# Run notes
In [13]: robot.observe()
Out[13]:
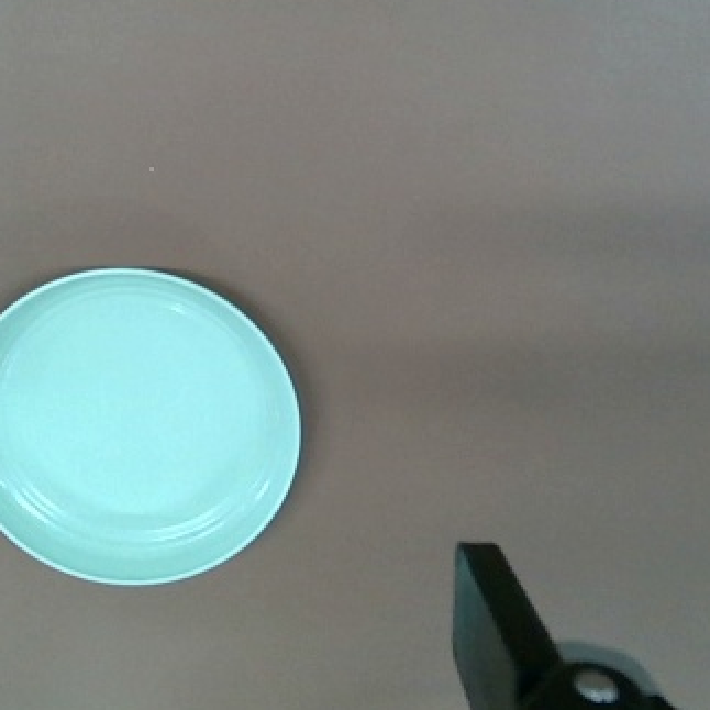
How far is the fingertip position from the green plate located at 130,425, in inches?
14.0

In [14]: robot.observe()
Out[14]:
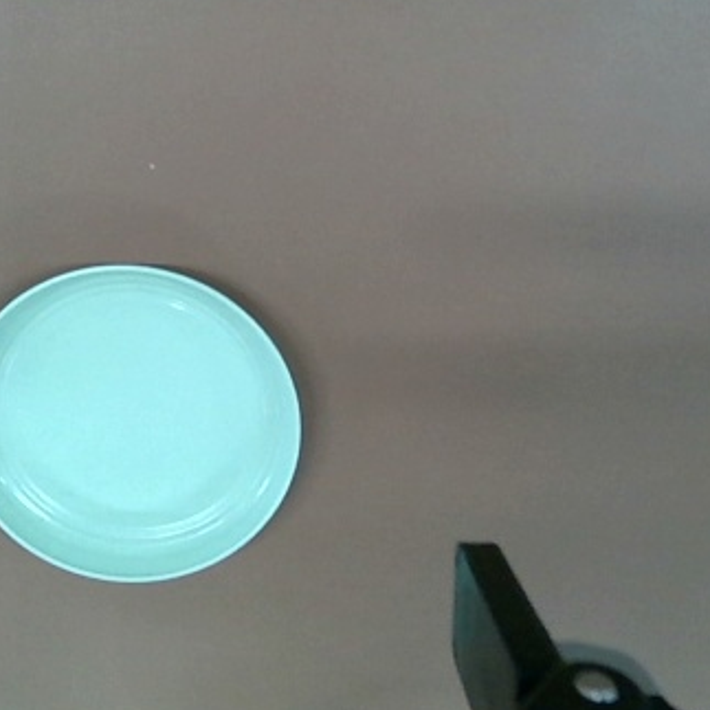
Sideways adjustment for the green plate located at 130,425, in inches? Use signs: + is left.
2.7

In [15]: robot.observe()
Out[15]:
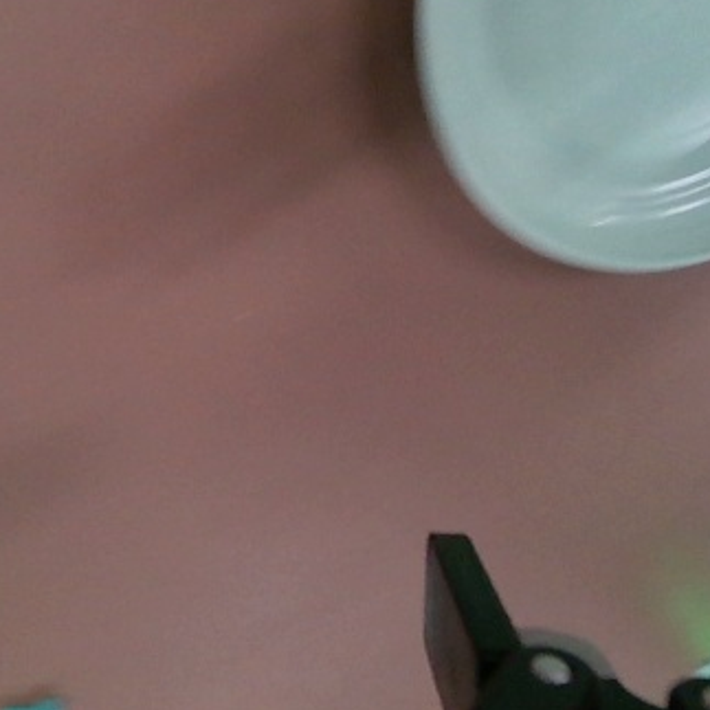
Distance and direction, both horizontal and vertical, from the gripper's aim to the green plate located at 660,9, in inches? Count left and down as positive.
-5.6, -4.9

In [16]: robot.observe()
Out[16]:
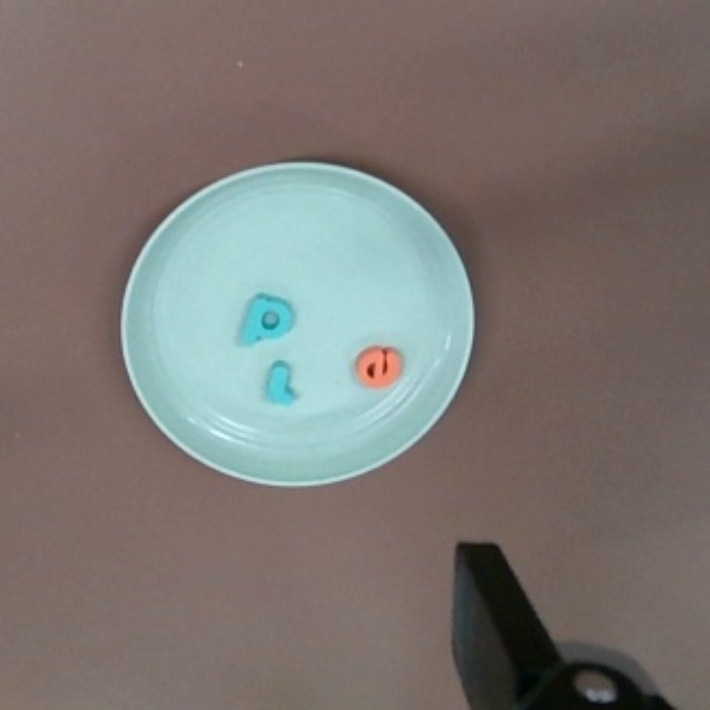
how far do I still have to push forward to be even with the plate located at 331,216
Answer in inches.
12.6

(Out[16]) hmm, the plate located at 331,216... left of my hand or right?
right

